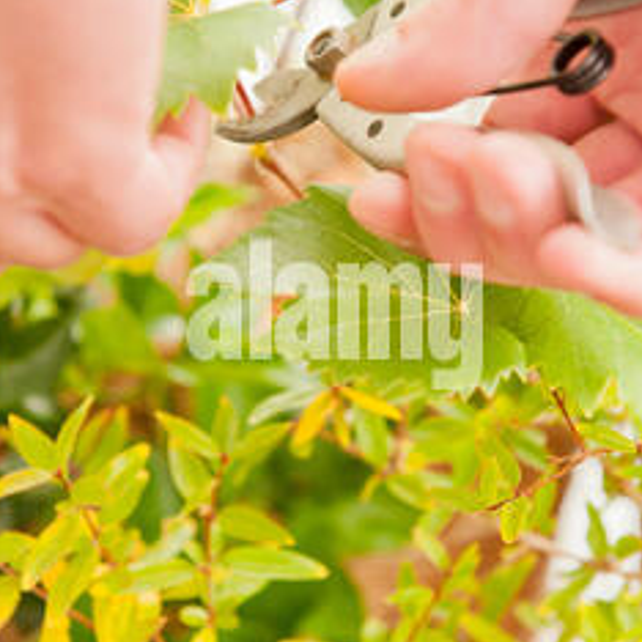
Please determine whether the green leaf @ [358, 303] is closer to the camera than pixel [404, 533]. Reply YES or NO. YES
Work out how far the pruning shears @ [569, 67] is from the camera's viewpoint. Seen from the camera, the pruning shears @ [569, 67] lies at a depth of 38.7 cm.
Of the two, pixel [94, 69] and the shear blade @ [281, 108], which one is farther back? As for pixel [94, 69] and the shear blade @ [281, 108], the farther away is the shear blade @ [281, 108].
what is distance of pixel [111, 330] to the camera The estimated depth of pixel [111, 330] from the camera is 53.3 cm.
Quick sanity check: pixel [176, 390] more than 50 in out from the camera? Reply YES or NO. NO
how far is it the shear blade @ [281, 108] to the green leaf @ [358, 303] The straight-line distance between the shear blade @ [281, 108] and the green leaf @ [358, 303] is 5.3 cm.
